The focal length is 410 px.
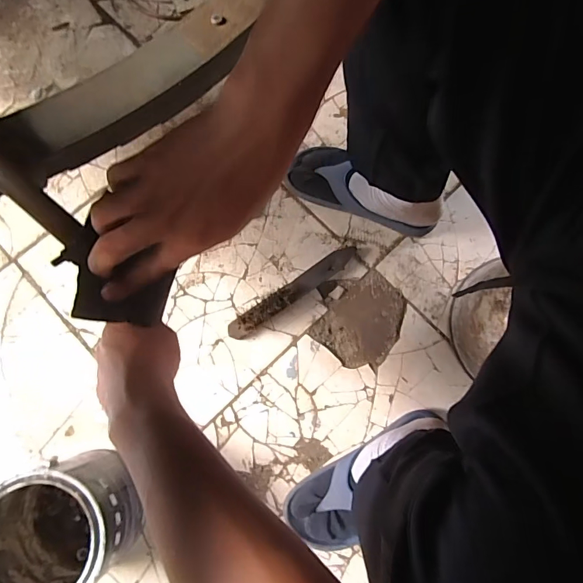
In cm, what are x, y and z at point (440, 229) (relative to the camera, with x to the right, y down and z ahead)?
(23.9, -9.9, 65.6)

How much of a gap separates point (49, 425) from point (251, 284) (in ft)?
1.181

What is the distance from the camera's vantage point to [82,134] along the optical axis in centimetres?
38.6

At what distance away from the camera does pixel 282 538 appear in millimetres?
191

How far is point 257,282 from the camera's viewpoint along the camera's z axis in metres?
0.657

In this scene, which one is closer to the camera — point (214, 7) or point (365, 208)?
point (214, 7)

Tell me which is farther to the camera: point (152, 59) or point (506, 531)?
point (152, 59)

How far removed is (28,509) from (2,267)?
0.361 meters

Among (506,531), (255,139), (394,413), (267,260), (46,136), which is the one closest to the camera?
(506,531)

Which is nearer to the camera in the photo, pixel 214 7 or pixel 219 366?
pixel 214 7

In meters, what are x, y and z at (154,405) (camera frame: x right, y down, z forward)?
(-0.089, 0.074, 0.266)

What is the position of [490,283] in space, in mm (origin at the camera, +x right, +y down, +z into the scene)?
(215, -8, 440)

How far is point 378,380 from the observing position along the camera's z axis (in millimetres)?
617

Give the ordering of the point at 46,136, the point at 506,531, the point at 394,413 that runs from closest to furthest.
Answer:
the point at 506,531 < the point at 46,136 < the point at 394,413

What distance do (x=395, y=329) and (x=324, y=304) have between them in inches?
4.61

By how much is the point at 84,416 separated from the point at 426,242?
586 mm

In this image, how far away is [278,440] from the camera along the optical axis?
0.601 metres

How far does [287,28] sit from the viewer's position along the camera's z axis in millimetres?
222

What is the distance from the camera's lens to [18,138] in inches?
14.19

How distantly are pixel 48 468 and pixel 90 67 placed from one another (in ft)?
2.181

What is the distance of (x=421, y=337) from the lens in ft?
2.051

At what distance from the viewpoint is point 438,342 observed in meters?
0.624

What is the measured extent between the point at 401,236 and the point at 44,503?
0.647m
